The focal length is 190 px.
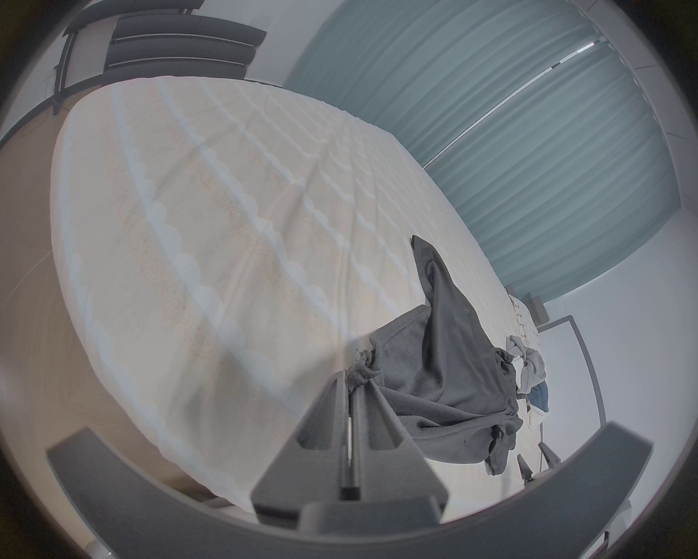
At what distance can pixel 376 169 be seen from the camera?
416 millimetres

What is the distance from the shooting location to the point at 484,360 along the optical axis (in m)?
0.30

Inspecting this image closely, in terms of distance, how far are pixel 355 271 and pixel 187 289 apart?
0.15 metres

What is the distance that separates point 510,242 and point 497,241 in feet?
0.39

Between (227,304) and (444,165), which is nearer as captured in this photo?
(227,304)

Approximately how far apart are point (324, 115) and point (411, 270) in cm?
47.6

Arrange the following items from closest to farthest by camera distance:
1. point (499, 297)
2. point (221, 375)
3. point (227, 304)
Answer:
point (221, 375)
point (227, 304)
point (499, 297)

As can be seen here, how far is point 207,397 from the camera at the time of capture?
3.20 inches

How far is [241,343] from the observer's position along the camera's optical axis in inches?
4.25

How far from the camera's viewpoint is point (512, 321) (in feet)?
2.76

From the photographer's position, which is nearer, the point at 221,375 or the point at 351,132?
the point at 221,375

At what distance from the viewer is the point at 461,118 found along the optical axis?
96.1 centimetres

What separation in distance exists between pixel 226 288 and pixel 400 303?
0.19 m

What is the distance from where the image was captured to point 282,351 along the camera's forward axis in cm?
12.3

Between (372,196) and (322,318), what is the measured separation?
248 mm

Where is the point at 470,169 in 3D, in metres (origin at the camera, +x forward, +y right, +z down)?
(1.132, 0.916, -0.814)

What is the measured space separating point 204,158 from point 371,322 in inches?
9.47

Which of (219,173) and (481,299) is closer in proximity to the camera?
(219,173)

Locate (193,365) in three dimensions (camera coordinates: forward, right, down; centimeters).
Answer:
(8.4, -8.9, 5.0)

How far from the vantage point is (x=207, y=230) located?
121 millimetres

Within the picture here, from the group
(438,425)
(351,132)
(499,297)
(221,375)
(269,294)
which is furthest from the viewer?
(499,297)

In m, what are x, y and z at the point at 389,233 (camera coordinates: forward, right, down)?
(0.295, 0.068, -0.073)

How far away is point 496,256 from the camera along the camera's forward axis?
1358mm
